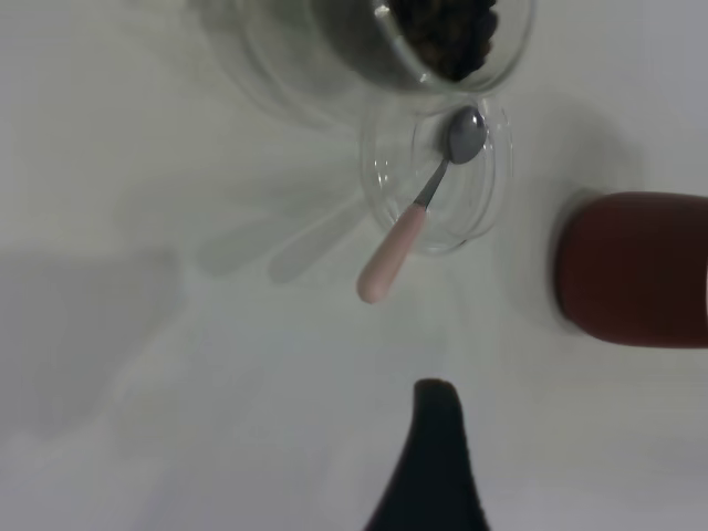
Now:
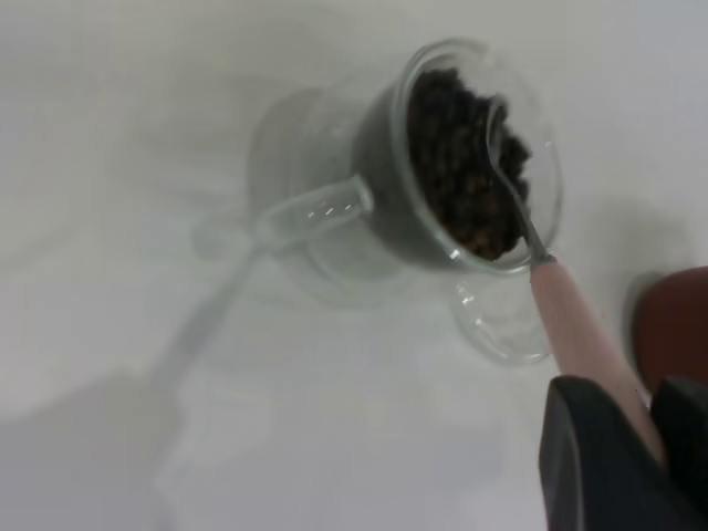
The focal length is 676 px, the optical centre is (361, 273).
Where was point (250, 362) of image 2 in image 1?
[150, 134]
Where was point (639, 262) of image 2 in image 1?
[587, 177]
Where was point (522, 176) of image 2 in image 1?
[494, 8]
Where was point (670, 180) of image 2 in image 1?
[640, 108]
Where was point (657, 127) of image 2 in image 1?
[642, 49]
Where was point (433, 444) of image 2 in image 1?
[332, 285]
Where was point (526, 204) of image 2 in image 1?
[490, 37]
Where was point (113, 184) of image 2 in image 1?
out of view
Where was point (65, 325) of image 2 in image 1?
out of view
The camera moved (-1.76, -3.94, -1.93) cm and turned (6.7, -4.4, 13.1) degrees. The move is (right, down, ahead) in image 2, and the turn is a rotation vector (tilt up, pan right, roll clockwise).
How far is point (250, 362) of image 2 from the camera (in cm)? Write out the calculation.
Match in image 1: (150, 134)
Lens distortion: small
Without the rotation = (150, 134) rotated by (-6.7, 4.4, -13.1) degrees = (192, 260)
Disparity in y = 260 − 362 = -102 px
Pixels from centre = 260 − 273 = -13 px
Depth = (focal length × move down − pixels from centre × move ahead) / disparity = (676 × (-3.94) − (-13) × (-1.93)) / (-102) = (-2663.44 − 25.09) / (-102) = -2688.53 / (-102) = 26.4 cm
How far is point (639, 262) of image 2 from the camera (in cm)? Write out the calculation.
Match in image 1: (587, 177)
Lens distortion: small
Without the rotation = (587, 177) rotated by (-6.7, 4.4, -13.1) degrees = (623, 199)
Disparity in y = 199 − 262 = -63 px
Pixels from centre = 199 − 273 = -74 px
Depth = (focal length × move down − pixels from centre × move ahead) / disparity = (676 × (-3.94) − (-74) × (-1.93)) / (-63) = (-2663.44 − 142.82) / (-63) = -2806.26 / (-63) = 44.5 cm
